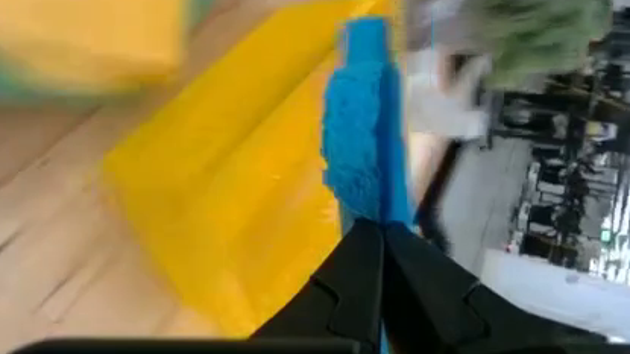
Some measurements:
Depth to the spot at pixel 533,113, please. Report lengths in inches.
~188.7 in
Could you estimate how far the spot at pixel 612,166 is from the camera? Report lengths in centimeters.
~454.1 cm
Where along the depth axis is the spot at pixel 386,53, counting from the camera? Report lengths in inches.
~4.9 in
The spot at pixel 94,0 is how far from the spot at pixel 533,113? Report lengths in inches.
~204.2 in
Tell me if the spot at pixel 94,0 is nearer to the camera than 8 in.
Yep
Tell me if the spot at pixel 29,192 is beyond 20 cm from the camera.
Nope
